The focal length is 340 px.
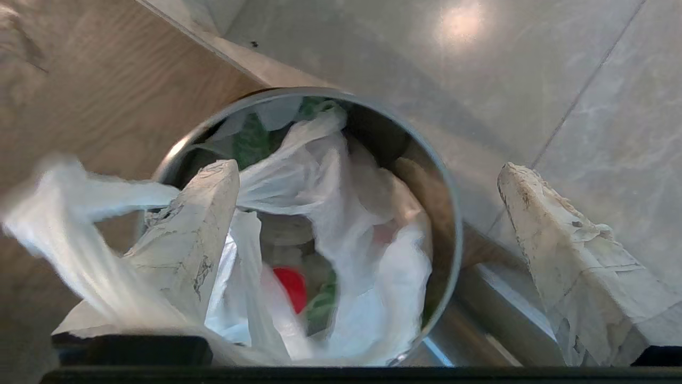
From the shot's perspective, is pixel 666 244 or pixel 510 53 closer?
pixel 510 53

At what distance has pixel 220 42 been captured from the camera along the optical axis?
45.2cm

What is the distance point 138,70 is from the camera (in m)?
0.434

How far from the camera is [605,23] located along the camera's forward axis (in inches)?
23.85

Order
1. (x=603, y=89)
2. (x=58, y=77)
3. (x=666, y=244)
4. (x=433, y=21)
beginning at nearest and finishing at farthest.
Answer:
(x=58, y=77) → (x=433, y=21) → (x=603, y=89) → (x=666, y=244)

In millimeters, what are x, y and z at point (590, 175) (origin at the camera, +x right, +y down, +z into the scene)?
(491, -39, 667)

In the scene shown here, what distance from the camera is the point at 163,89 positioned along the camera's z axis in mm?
446

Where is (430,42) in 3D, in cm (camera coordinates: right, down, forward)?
(13.9, -23.6, 52.7)

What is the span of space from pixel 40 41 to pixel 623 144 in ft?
3.149

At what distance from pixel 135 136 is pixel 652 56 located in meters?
0.912

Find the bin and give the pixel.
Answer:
[453, 224]

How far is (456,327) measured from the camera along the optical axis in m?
0.564

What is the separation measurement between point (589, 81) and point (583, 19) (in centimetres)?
10.8

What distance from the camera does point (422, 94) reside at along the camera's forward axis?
0.540m

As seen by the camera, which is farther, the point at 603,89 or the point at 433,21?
the point at 603,89

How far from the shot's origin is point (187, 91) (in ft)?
1.487

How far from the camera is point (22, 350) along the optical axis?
0.473 meters

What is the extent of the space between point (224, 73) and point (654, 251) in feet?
3.149
